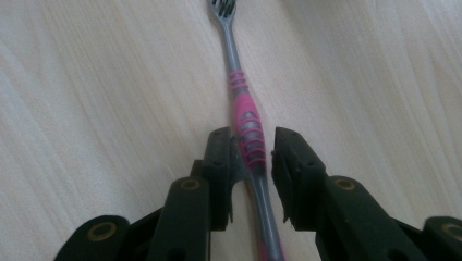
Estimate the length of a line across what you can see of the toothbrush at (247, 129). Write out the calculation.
Actual size ≈ 1.0 cm
Opposite edges: (236, 132), (261, 127)
Apparent size = sqrt((261 - 236)^2 + (132 - 127)^2) = 25 px
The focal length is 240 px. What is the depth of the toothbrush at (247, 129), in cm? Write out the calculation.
Distance = focal length * actual size / apparent size = 240 * 1.0 / 25 = 9.6 cm
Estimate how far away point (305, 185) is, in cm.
7.2
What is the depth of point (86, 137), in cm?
11.5
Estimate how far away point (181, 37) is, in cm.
12.0
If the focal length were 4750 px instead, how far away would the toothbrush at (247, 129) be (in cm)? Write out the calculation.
Distance = focal length * actual size / apparent size = 4750 * 1.0 / 25 = 190.0 cm
